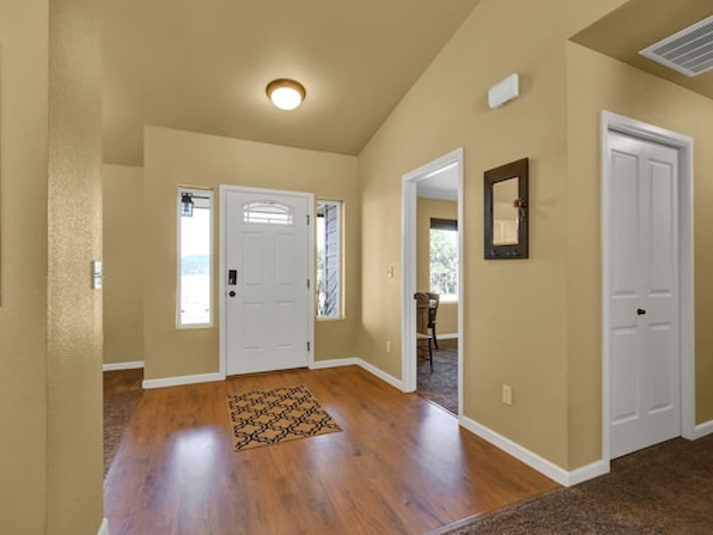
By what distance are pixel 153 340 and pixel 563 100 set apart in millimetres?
4160

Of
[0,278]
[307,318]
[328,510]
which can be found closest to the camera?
[0,278]

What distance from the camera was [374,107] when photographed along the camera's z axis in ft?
12.7

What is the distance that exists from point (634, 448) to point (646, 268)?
121 centimetres

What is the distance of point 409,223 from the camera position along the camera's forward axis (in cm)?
371

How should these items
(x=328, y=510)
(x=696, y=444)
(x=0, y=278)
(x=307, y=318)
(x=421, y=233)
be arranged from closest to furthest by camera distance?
1. (x=0, y=278)
2. (x=328, y=510)
3. (x=696, y=444)
4. (x=307, y=318)
5. (x=421, y=233)

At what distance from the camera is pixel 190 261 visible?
416 cm

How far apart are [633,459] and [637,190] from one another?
1.75 m

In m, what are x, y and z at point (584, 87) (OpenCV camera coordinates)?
(1.35, -1.06, 2.09)

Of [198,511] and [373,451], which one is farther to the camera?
[373,451]

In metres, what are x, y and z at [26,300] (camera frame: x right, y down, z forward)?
(-1.03, 0.10, 1.19)

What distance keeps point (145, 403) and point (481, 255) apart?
3279mm

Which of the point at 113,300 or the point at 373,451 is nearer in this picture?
the point at 373,451

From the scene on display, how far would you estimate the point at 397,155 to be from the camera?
12.6 feet

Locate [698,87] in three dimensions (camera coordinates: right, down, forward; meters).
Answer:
(2.44, -1.28, 2.49)

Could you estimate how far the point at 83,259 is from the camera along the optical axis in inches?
60.5

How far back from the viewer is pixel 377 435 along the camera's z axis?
279 centimetres

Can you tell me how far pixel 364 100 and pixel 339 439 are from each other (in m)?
3.16

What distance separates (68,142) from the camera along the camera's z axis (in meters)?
1.36

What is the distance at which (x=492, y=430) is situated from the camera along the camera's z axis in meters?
2.62

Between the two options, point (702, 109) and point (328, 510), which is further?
point (702, 109)

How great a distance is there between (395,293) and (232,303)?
72.4 inches

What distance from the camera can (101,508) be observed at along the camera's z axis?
5.72 feet
